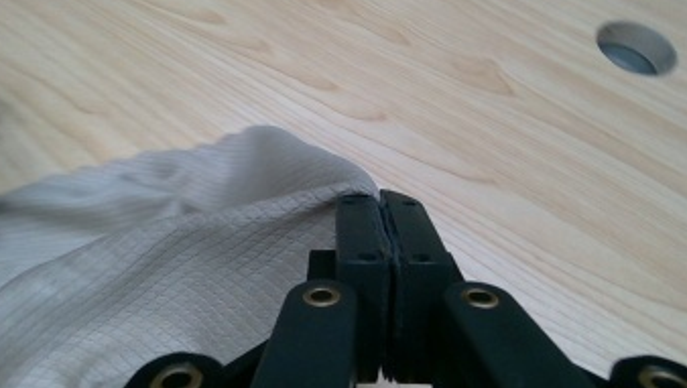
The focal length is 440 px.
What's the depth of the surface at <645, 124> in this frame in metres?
0.248
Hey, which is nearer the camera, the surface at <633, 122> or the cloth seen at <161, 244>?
cloth seen at <161, 244>
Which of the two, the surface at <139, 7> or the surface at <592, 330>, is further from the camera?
surface at <139, 7>
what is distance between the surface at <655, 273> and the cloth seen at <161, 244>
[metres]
0.214
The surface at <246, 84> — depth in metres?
0.244
